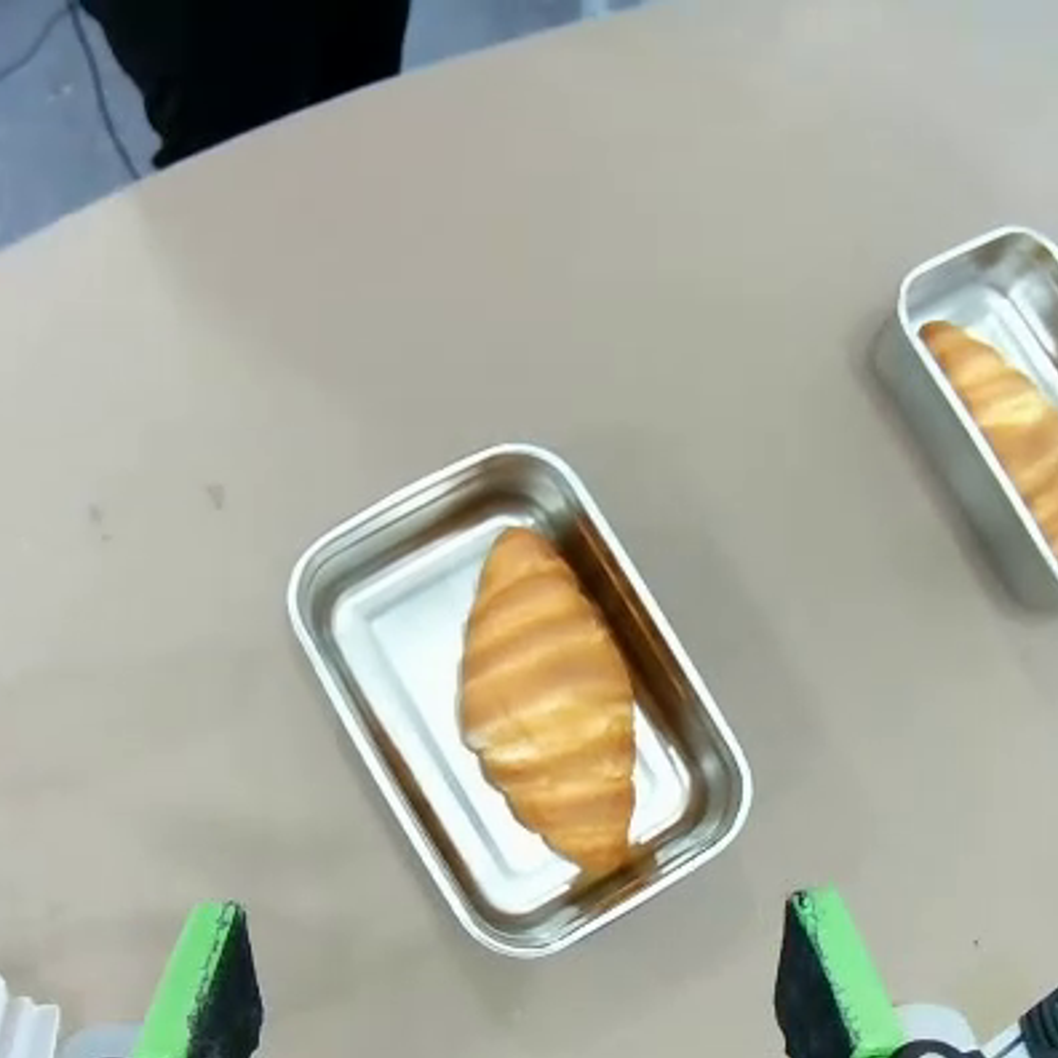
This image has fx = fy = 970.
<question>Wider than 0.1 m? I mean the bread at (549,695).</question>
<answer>no</answer>
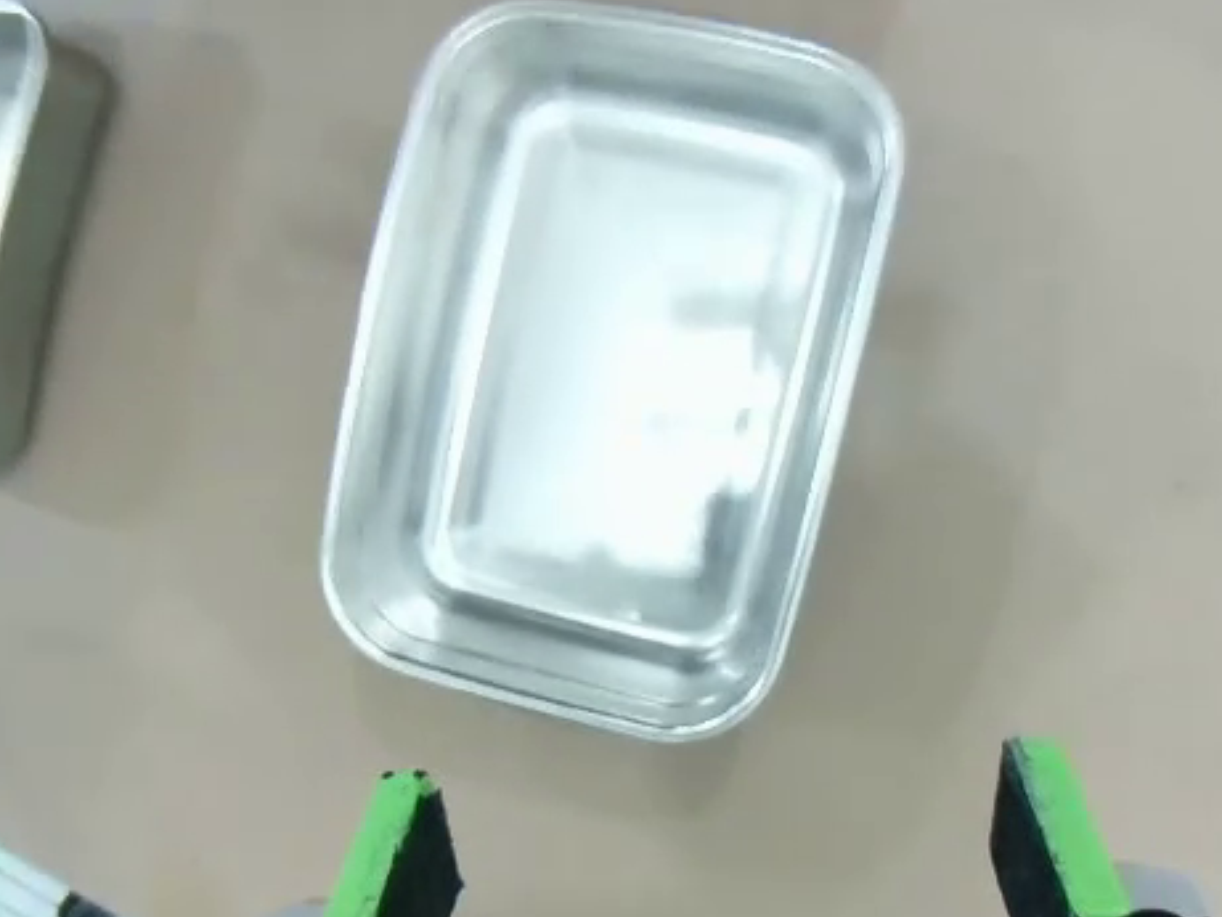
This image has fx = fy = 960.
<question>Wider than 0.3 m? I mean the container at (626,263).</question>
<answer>no</answer>
